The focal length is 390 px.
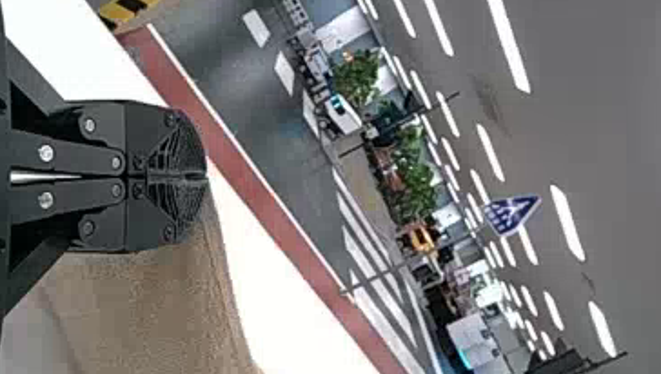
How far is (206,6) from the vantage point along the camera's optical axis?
15.013ft

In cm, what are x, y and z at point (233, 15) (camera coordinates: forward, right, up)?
(570.7, -141.9, 251.6)

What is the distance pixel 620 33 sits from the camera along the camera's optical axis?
2.479 meters

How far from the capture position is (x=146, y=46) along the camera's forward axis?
2648 millimetres

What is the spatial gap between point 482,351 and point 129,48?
7398 millimetres

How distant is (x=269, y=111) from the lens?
491.3cm

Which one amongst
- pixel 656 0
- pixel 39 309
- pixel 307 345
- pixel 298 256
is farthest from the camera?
pixel 298 256

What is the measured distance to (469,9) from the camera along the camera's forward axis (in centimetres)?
474.7

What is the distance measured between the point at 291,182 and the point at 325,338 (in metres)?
3.578

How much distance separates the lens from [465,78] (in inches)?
254.72

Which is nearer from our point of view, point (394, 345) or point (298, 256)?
point (298, 256)

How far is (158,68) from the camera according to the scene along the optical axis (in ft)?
8.729

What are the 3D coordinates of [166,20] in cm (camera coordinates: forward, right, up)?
(321.7, -135.2, 137.1)

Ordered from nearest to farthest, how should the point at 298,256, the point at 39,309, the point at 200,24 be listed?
the point at 39,309, the point at 298,256, the point at 200,24

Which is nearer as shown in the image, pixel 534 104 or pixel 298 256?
pixel 298 256

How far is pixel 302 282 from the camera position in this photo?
753mm

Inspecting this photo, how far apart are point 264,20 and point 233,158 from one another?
20.237 ft

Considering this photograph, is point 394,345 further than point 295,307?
Yes

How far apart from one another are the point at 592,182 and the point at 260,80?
4.119 m

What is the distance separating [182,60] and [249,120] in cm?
98.7

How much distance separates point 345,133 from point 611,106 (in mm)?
4869

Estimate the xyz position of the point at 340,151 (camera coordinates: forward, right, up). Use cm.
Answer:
(747.2, 19.6, 67.5)

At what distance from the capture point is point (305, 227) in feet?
12.886
